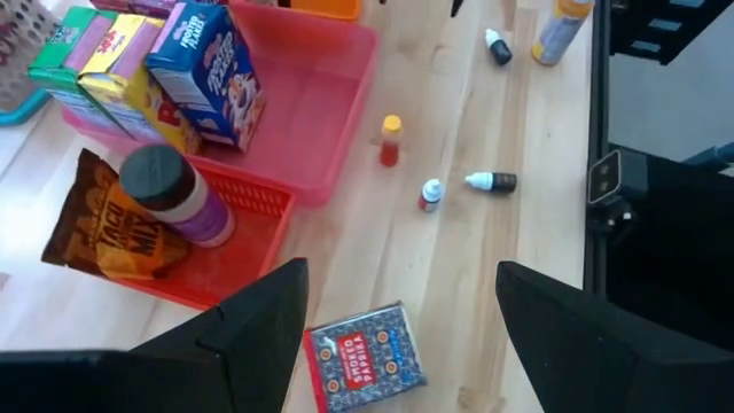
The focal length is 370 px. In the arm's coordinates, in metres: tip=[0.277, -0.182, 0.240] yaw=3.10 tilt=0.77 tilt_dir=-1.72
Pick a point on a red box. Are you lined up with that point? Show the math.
Red box: at (367, 356)
Where the gripper would land, going straight down: (359, 336)
Offset right in the image: about 0.007 m
Offset up in the image: about -0.015 m
Image right, in the arm's axes = (cos(yaw), sin(yaw)) = (cos(3.10), sin(3.10)) = (-0.999, 0.042)
Image up, in the arm's axes = (-sin(yaw), cos(yaw)) = (-0.042, -0.999)
Move = offset right * image right + offset up * image up = 0.007 * (-0.999, 0.042) + (-0.015) * (-0.042, -0.999) = (-0.006, 0.015) m
Goal = tip + move = (0.277, -0.182) + (-0.006, 0.015) = (0.271, -0.167) m
Length of the move = sqrt((-0.006)^2 + 0.015^2) = 0.016 m
Lined up (within 0.02 m)? 0.016 < 0.02, so yes
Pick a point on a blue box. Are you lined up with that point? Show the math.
Blue box: at (212, 75)
Where the gripper would land, going straight down: (359, 336)
Offset right in the image: about -0.126 m
Offset up in the image: about 0.200 m
Image right, in the arm's axes = (cos(yaw), sin(yaw)) = (cos(3.10), sin(3.10)) = (-0.999, 0.042)
Image up, in the arm's axes = (-sin(yaw), cos(yaw)) = (-0.042, -0.999)
Move = offset right * image right + offset up * image up = -0.126 * (-0.999, 0.042) + 0.200 * (-0.042, -0.999) = (0.117, -0.205) m
Goal = tip + move = (0.277, -0.182) + (0.117, -0.205) = (0.394, -0.387) m
Length of the move = sqrt(0.117^2 + (-0.205)^2) = 0.236 m
Lined up (within 0.02 m)? 0.236 >= 0.02, so no
